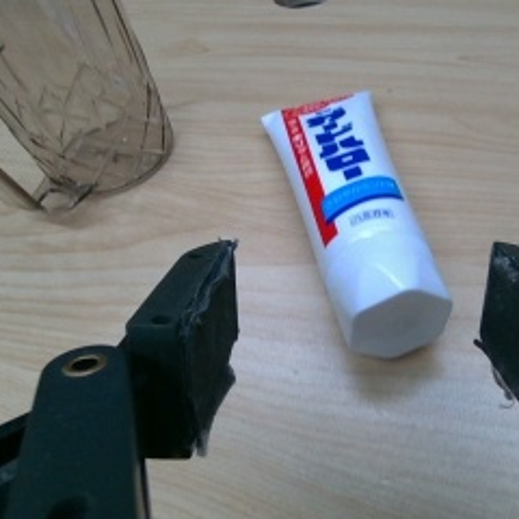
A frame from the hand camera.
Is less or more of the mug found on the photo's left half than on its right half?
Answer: more
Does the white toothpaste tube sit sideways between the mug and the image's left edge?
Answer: no
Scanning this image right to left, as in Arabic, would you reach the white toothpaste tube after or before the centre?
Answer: before
